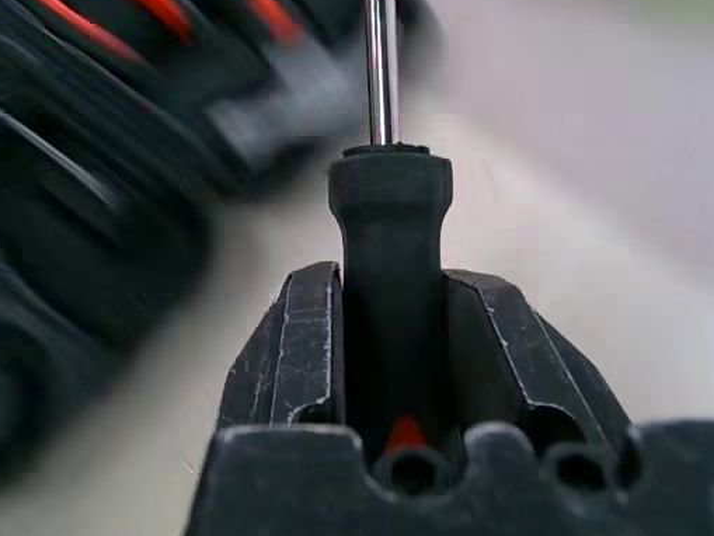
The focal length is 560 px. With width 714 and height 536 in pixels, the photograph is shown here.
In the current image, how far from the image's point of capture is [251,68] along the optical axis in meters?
0.23

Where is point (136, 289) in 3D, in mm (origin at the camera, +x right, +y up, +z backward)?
(-80, -8, -201)

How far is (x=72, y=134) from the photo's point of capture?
208 millimetres

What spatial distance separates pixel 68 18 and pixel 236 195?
102 millimetres

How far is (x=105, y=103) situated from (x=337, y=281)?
163 millimetres

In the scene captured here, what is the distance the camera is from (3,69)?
212 mm

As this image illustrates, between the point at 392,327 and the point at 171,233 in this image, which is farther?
the point at 171,233

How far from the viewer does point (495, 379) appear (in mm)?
70

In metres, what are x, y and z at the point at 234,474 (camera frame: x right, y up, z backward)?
(-0.013, -0.022, -0.058)

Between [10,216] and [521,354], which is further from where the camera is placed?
[10,216]

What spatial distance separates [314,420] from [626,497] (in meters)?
0.03

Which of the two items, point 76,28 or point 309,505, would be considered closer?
point 309,505

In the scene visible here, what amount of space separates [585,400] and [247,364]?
0.134 feet

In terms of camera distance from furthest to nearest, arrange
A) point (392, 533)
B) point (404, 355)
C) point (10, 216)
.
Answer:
point (10, 216), point (404, 355), point (392, 533)

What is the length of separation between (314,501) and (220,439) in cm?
1.4

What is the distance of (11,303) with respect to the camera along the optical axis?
0.612 ft

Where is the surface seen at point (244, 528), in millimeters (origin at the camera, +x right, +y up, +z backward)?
(-11, -25, -53)

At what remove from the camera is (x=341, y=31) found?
0.815ft

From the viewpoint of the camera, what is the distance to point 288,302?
0.08m

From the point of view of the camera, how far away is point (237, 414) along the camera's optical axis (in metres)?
0.06

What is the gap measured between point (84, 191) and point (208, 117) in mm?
55

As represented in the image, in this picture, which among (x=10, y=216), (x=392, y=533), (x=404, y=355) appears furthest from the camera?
(x=10, y=216)

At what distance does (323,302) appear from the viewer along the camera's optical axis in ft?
0.27
